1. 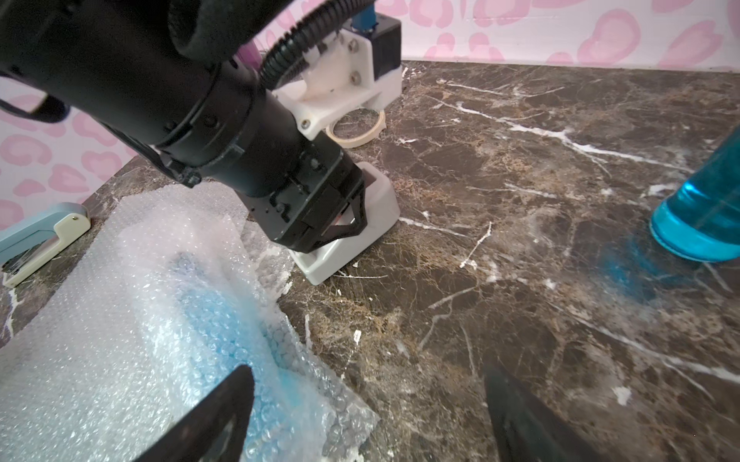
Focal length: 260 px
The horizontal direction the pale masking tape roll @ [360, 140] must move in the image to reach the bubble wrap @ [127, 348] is left.
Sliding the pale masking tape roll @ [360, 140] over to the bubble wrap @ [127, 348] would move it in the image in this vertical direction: down.
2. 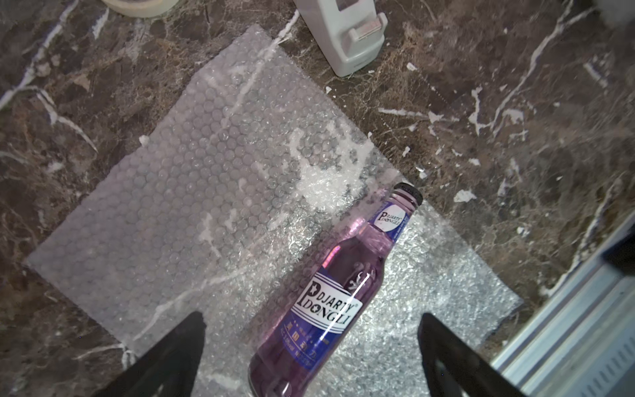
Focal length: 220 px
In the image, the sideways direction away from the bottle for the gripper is right.
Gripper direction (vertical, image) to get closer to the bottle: down.
